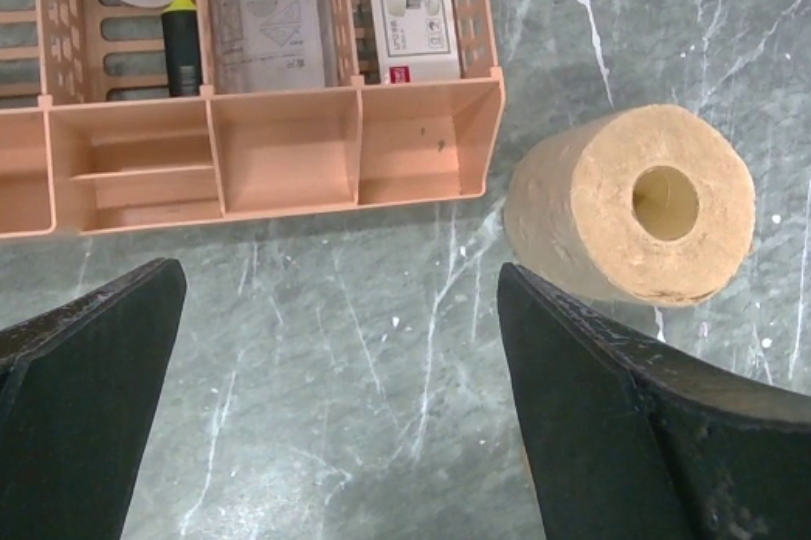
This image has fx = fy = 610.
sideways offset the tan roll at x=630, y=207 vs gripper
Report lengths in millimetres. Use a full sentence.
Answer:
The lateral shift required before the jaws line up with the tan roll at x=630, y=207 is 143 millimetres right.
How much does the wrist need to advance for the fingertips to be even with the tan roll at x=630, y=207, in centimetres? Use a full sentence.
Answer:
The forward offset of the tan roll at x=630, y=207 from the gripper's fingertips along the gripper's pointing direction is 13.1 centimetres.
